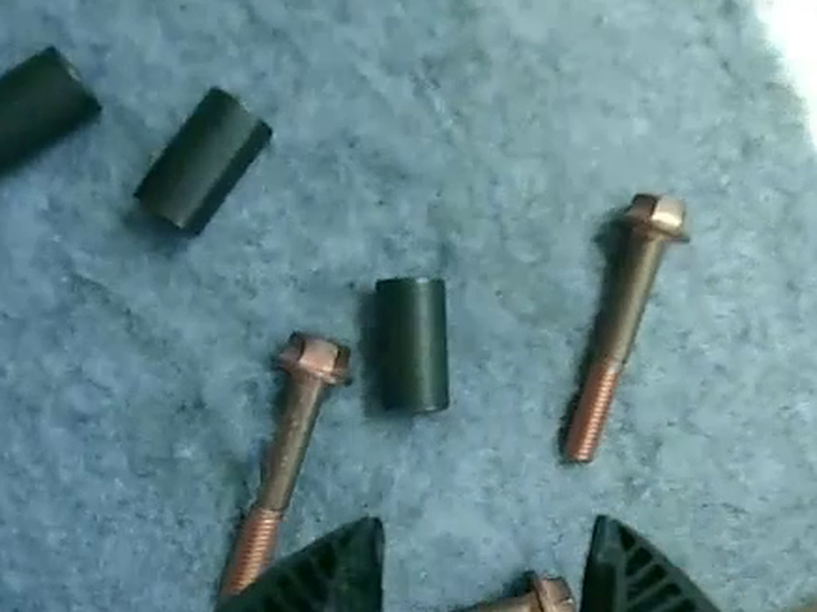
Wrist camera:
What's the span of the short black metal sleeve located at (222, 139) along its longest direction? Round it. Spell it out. three centimetres
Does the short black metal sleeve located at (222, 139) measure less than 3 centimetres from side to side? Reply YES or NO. YES
